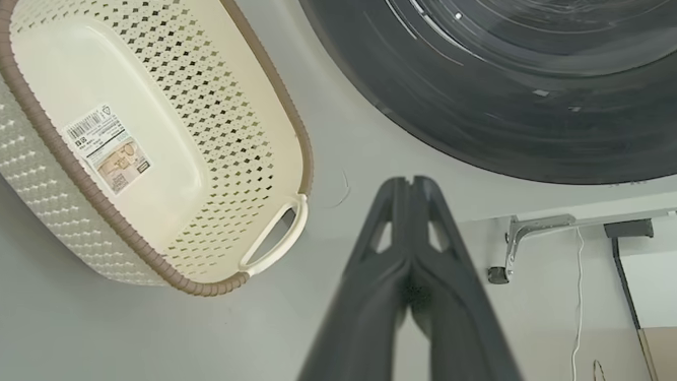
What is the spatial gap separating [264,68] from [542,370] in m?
1.48

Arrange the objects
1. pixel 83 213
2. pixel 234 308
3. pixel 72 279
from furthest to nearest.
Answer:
pixel 234 308 > pixel 72 279 > pixel 83 213

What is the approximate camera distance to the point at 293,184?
53.7 centimetres

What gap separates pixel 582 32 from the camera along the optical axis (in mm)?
402

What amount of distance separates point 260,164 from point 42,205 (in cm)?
21.6

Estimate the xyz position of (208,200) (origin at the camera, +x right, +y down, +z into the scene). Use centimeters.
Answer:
(-14.3, 1.1, 58.6)

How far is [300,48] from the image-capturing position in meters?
0.51

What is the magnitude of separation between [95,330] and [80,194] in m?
0.18

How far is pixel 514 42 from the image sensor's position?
17.07 inches

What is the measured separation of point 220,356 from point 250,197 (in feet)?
0.60

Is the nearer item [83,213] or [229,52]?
[83,213]

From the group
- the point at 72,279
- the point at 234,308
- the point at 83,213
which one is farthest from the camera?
the point at 234,308

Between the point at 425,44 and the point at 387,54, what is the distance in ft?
0.12

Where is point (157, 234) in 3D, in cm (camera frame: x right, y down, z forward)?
(-18.2, 4.3, 54.4)

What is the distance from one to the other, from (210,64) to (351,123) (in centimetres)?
16.2

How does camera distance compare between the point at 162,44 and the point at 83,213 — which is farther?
the point at 162,44

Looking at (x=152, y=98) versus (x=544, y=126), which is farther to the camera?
(x=152, y=98)

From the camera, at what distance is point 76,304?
0.49 metres

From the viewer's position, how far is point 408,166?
0.54 meters

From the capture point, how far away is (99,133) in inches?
20.09

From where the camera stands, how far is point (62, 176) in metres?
0.36

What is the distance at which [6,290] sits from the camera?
44.3cm

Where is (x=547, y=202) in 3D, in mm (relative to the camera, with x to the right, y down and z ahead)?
(224, 16, 512)
